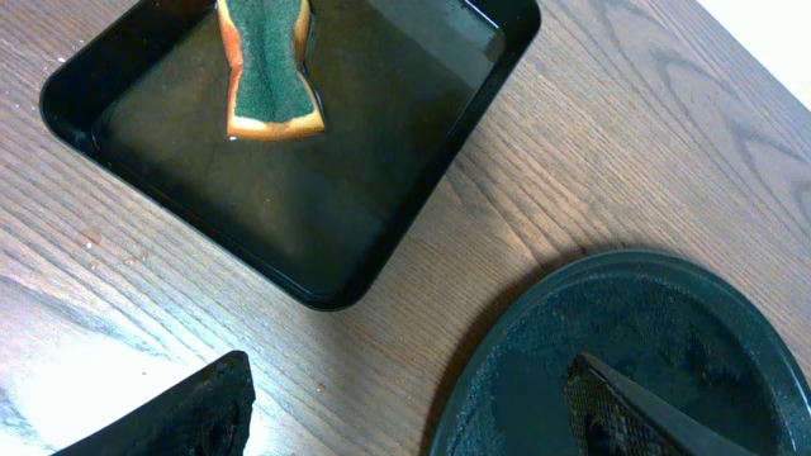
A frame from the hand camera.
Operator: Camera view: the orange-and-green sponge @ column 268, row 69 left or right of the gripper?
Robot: I'd say left.
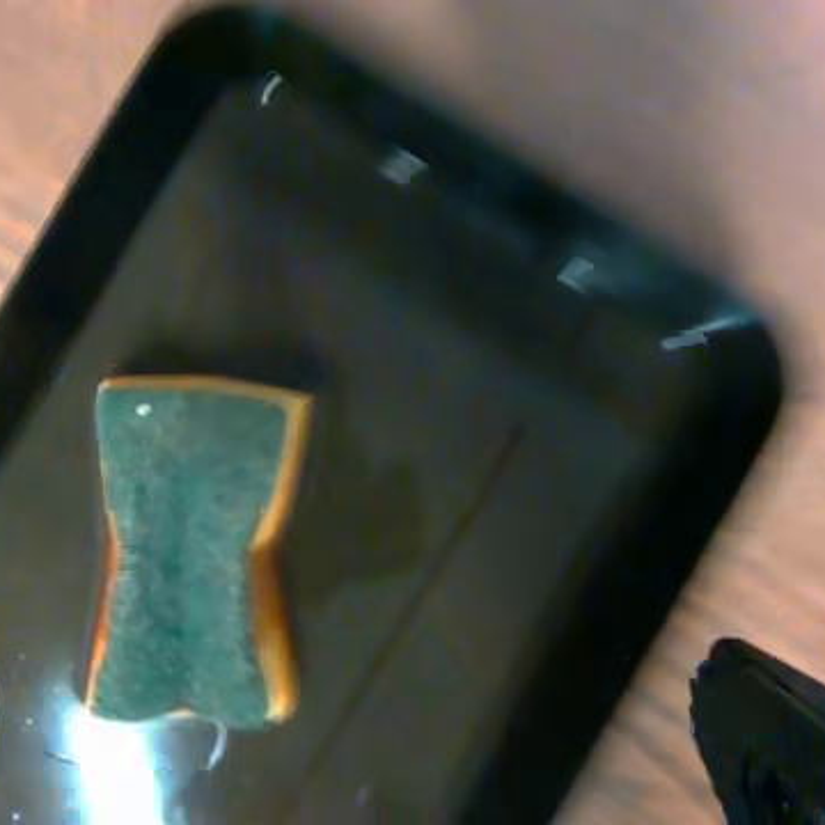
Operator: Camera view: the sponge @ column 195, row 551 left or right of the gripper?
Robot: I'd say left.
